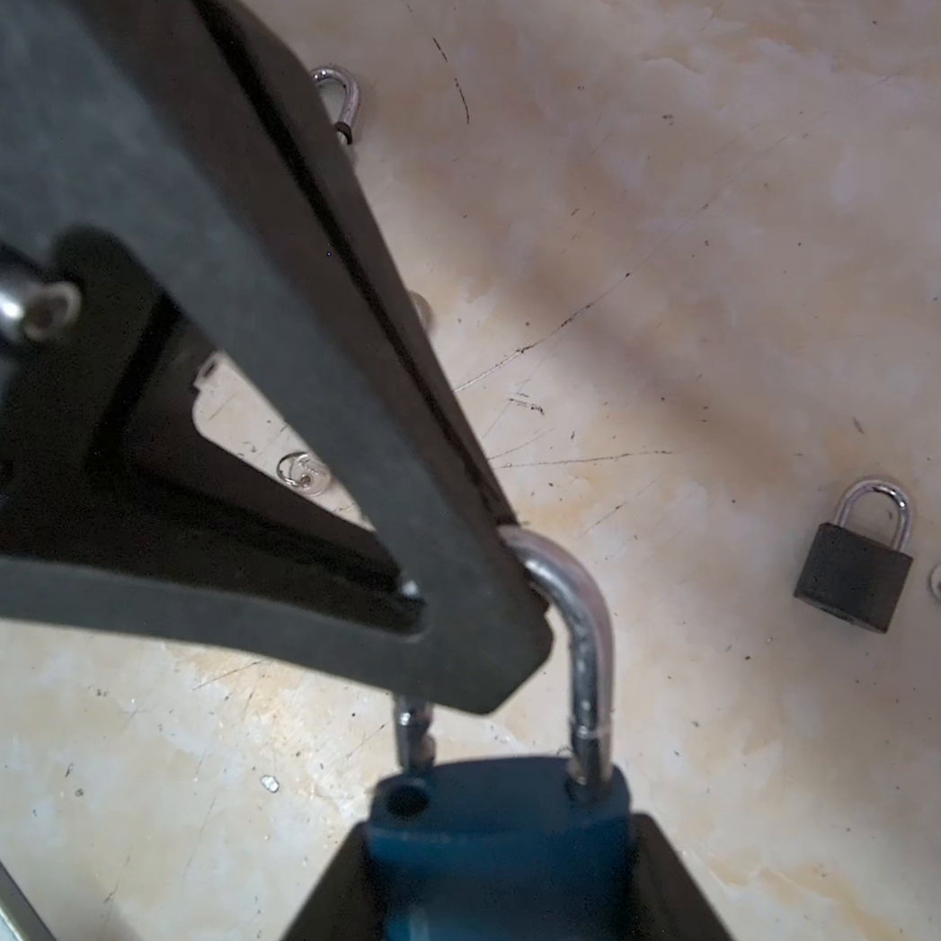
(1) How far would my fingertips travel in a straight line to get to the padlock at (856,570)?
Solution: 18.3 centimetres
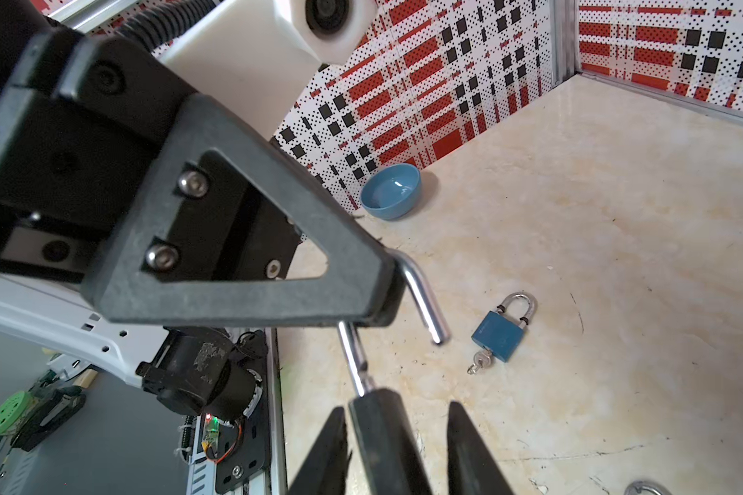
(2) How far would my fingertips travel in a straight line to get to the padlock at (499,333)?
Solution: 29.7 centimetres
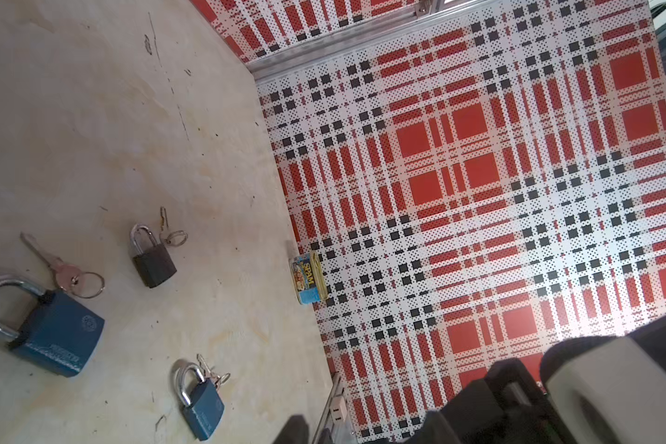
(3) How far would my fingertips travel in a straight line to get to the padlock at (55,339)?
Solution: 19.5 centimetres
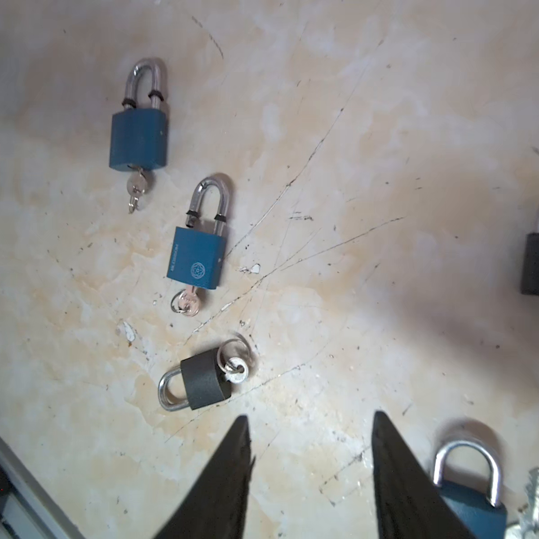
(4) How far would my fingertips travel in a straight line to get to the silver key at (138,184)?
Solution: 21.4 centimetres
